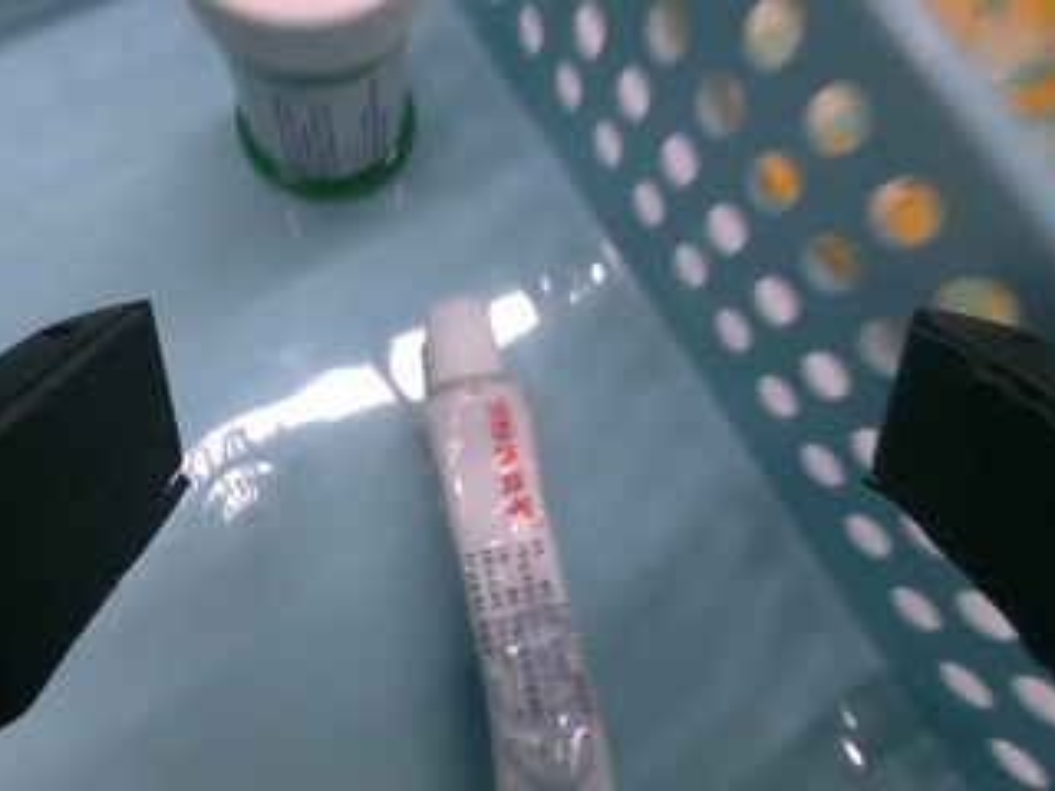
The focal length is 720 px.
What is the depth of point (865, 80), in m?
0.09
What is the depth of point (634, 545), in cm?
14.7
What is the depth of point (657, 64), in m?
0.12
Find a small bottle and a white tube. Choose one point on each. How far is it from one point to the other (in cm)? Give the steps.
Small bottle: at (314, 80), depth ≈ 12.0 cm
White tube: at (515, 561), depth ≈ 12.4 cm
Offset across the image ≈ 8.9 cm
Depth offset = 12.4 - 12.0 = 0.4 cm
Straight-line distance = sqrt(offset across the image^2 + depth offset^2) = sqrt(8.9^2 + 0.4^2) = 8.9 cm
